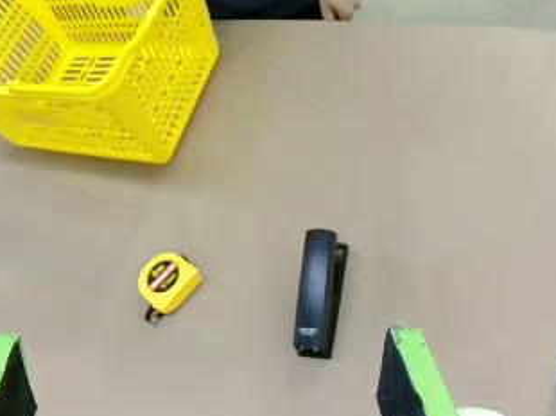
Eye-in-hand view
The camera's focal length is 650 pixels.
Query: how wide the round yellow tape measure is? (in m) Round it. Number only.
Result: 0.06
